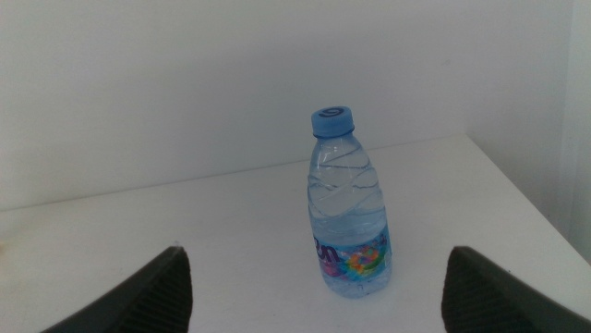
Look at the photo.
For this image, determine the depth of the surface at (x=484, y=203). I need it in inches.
18.2

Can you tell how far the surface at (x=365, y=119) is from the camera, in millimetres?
635

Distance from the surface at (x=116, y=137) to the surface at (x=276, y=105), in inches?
10.1

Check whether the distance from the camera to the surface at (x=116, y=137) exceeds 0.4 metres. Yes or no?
yes

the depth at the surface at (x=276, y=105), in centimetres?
62.8

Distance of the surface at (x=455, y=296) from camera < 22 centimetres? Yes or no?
yes

